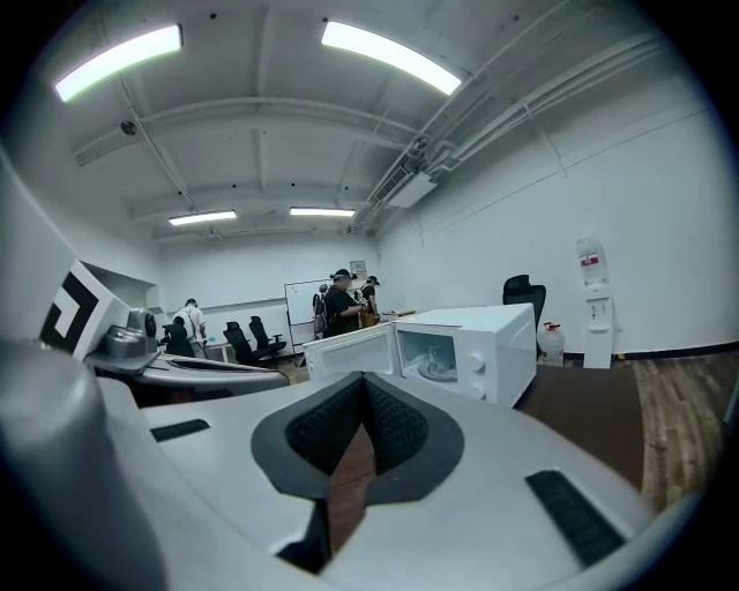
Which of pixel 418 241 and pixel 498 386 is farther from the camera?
pixel 418 241

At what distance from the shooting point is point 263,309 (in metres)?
3.714

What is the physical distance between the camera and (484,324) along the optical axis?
0.363 metres

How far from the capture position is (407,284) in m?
4.152

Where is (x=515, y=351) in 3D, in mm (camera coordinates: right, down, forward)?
(371, 151, 342)

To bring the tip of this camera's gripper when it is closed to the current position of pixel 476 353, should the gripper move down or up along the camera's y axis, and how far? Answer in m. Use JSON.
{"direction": "down", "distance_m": 0.087}

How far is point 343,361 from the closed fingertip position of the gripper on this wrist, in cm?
53.4

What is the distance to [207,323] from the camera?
122.58 inches

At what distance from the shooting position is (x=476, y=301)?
2.541 m

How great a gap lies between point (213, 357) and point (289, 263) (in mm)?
2779

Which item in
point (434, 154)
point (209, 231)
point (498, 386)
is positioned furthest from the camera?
point (209, 231)

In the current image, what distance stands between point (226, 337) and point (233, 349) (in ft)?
0.848

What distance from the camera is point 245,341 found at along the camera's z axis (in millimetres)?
2964

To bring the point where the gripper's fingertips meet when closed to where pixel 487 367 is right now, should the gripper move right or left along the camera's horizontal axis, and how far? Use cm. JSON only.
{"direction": "right", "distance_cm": 27.2}

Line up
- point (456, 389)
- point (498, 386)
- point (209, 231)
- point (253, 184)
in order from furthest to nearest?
point (209, 231), point (253, 184), point (456, 389), point (498, 386)

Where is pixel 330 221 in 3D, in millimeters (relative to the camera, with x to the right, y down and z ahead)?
(-908, -1818, 4336)

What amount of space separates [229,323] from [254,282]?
44.91 inches

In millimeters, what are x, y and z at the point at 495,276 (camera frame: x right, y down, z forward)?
(1893, -208, 2199)

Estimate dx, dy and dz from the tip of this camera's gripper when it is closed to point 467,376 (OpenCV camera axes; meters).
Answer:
(0.253, 0.157, 0.259)

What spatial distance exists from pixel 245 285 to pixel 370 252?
346.7 cm

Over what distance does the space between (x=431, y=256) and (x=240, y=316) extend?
435.3cm

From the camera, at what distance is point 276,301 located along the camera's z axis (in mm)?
3860

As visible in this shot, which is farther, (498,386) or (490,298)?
(490,298)

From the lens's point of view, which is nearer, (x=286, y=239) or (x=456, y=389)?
(x=456, y=389)

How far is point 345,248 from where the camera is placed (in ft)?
15.864

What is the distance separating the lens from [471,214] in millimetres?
2411

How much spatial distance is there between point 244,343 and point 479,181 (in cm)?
496.4
